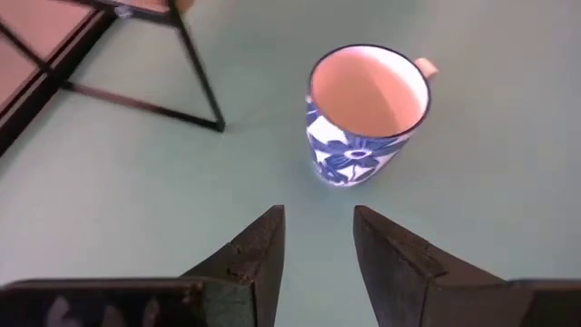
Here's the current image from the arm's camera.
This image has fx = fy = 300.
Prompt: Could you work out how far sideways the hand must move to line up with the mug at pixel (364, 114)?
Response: Around 4.6 centimetres to the right.

